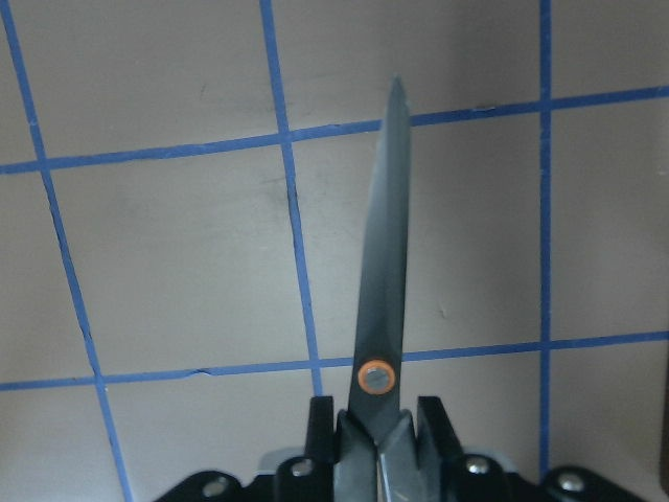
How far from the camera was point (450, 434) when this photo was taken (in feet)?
0.431

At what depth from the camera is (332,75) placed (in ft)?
1.458

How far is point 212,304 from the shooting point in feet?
1.669

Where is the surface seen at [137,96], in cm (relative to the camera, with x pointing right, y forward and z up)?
(-19.1, 45.8, 14.5)

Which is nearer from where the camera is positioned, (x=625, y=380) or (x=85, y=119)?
(x=85, y=119)

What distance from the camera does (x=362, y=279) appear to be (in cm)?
14.2

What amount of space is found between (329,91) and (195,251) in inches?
8.18

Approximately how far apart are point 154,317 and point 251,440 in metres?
0.178

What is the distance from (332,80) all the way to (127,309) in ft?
1.046

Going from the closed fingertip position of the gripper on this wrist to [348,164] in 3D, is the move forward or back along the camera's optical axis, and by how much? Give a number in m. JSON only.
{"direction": "forward", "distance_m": 0.304}

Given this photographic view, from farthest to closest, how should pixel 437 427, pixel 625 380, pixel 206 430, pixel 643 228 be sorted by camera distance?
pixel 206 430, pixel 625 380, pixel 643 228, pixel 437 427

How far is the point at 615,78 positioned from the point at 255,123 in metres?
0.330

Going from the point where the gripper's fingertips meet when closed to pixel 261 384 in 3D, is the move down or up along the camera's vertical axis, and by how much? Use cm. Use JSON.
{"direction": "down", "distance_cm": 8.9}

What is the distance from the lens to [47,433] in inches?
22.15

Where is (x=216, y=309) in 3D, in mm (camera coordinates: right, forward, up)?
(-129, 510, -62)

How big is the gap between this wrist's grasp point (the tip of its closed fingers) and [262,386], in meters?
0.393

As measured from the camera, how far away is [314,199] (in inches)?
18.68

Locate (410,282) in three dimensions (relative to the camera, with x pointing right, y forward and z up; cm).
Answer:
(7.2, 49.1, -3.3)

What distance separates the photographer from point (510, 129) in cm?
44.8

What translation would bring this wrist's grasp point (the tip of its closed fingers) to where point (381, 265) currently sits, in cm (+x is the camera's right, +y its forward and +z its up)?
(0.0, -2.3, 5.4)

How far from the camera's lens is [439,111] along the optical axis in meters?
0.447

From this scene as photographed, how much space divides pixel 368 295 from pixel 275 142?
0.348m

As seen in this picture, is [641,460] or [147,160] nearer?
[147,160]

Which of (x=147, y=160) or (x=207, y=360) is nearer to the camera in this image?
(x=147, y=160)

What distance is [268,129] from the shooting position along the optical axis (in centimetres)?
46.0

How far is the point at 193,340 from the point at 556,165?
16.03 inches

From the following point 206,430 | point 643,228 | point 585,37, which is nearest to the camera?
point 585,37
